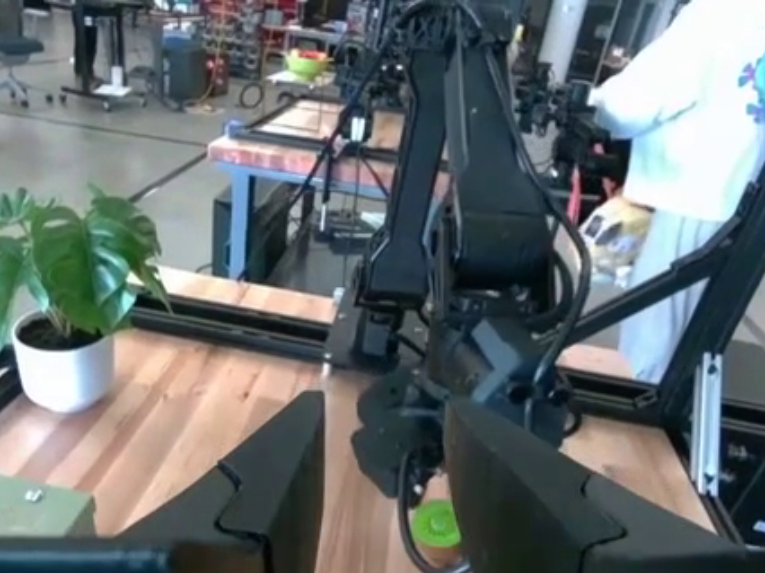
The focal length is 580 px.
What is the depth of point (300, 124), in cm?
197.3
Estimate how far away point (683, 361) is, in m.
0.65
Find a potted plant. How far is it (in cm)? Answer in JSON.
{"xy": [51, 250], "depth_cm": 47.6}
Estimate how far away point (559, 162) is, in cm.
157.3
